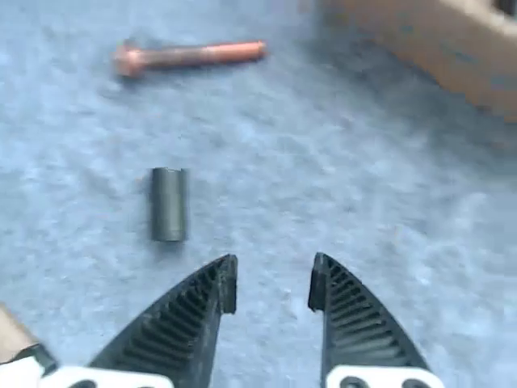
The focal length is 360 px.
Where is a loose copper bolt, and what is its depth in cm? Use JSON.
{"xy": [190, 55], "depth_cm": 18.0}
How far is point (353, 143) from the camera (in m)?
0.18
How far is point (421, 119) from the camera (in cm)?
17.8
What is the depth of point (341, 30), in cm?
18.5
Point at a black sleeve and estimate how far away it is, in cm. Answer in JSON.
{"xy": [168, 204], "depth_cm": 16.8}
